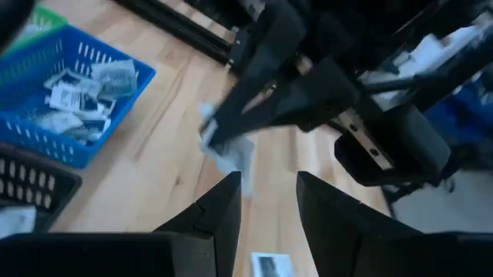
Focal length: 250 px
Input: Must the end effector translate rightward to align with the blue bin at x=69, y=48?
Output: no
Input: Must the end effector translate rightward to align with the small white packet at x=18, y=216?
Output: no
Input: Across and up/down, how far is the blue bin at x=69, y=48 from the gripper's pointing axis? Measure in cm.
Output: The gripper should go 22.7 cm left and 5.8 cm up.
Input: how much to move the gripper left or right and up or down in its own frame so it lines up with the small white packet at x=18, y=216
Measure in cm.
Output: Shift 19.3 cm left and 6.8 cm down.
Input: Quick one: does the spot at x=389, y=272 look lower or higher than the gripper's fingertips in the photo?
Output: In the photo, the spot at x=389, y=272 appears lower than the gripper's fingertips.
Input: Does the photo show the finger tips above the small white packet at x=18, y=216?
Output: Yes.
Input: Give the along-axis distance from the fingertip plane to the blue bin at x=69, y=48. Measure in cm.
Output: Approx. 22.2 cm.
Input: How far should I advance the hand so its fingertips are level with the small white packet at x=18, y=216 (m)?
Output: Around 0.067 m to go.
